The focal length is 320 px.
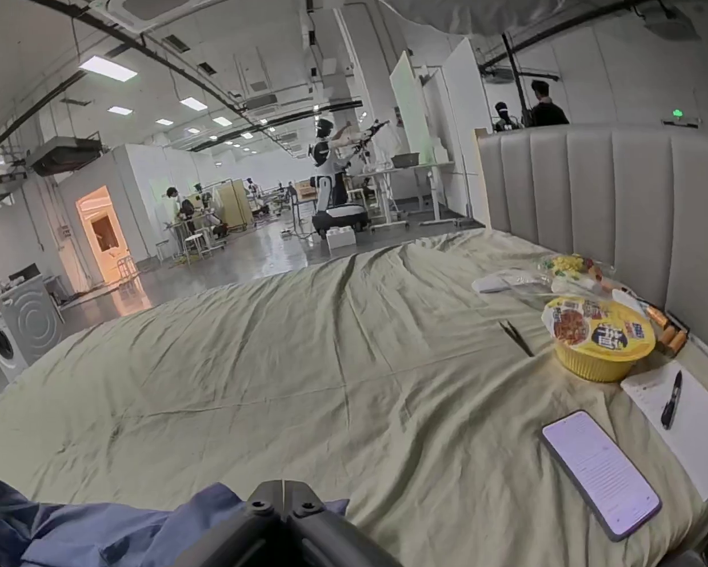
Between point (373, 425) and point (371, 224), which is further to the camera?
point (371, 224)

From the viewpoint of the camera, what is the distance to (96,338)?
943 millimetres

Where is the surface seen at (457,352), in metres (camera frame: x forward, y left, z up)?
(0.500, -0.168, -0.103)

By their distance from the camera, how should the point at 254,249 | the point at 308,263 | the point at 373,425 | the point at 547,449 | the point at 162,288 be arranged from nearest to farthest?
the point at 547,449 → the point at 373,425 → the point at 308,263 → the point at 162,288 → the point at 254,249

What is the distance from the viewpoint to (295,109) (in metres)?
6.880

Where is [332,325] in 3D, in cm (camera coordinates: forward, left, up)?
(66.1, 4.4, -8.6)

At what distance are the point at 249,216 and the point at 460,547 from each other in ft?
23.699

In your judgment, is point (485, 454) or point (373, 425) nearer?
point (485, 454)

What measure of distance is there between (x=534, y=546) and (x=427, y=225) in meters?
3.940

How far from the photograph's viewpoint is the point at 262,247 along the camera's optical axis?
4.901 metres

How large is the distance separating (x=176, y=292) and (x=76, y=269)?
15.432 feet

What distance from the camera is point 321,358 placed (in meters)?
0.551

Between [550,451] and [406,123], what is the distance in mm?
4659

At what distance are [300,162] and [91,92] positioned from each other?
509.9 centimetres

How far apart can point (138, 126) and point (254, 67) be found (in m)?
3.013

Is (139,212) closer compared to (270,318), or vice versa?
(270,318)

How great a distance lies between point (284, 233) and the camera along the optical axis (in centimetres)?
549.1

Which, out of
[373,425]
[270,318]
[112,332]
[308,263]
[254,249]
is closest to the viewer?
[373,425]

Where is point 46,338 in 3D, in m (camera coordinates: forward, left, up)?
(1.873, 2.588, -0.345)

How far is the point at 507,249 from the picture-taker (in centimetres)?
91.0

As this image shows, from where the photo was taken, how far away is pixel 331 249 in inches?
145.90

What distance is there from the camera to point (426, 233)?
360.3 centimetres

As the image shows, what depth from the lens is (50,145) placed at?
13.576 ft
